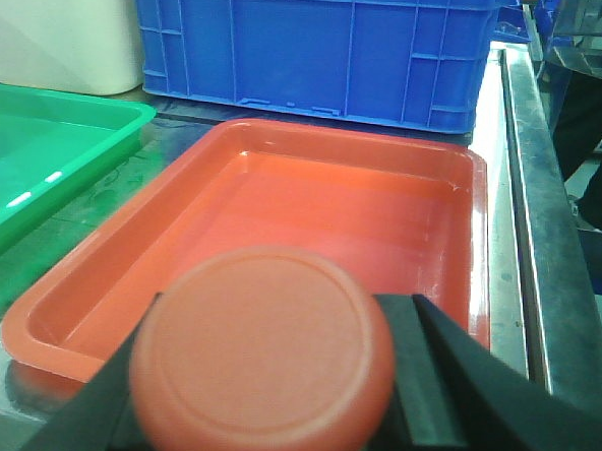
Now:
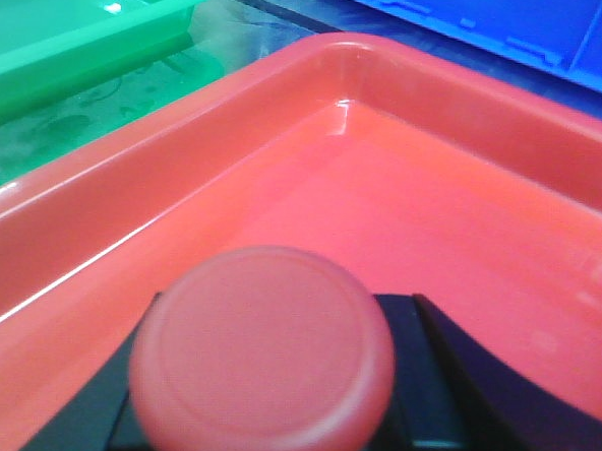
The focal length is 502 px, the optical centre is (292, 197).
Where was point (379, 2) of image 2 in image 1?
[240, 102]
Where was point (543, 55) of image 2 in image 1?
[331, 111]
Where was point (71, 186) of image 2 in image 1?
[149, 202]
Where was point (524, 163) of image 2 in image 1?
[333, 158]
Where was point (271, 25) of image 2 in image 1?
[184, 126]
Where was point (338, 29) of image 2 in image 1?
[223, 120]
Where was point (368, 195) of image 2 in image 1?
[271, 187]
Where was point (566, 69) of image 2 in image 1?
[343, 116]
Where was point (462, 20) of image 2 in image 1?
[287, 103]
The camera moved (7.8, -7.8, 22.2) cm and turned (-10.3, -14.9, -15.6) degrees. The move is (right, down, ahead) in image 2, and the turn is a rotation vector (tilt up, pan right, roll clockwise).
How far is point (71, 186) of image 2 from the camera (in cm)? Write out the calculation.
In image 1: (149, 202)
Lens distortion: small
With the camera's turn undone = (149, 202) rotated by (10.3, 14.9, 15.6) degrees = (297, 92)
Shift in x = 297 - 71 = 226 px
Pixels from centre = 297 - 292 = 5 px
Depth = (focal length * move right - pixels from centre * move ahead) / shift = (502 * 7.8 - 5 * 22.2) / 226 = (3915.6 - 111) / 226 = 3804.6 / 226 = 16.8 cm
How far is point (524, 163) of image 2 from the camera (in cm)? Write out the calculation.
In image 1: (333, 158)
Lens distortion: small
With the camera's turn undone = (333, 158) rotated by (10.3, 14.9, 15.6) degrees = (496, 93)
Shift in y = 93 - 163 = -70 px
Pixels from centre = 93 - 197 = -104 px
Depth = (focal length * move down - pixels from centre * move ahead) / shift = (502 * (-7.8) - (-104) * 22.2) / (-70) = (-3915.6 - (-2308.8)) / (-70) = -1606.8 / (-70) = 23.0 cm
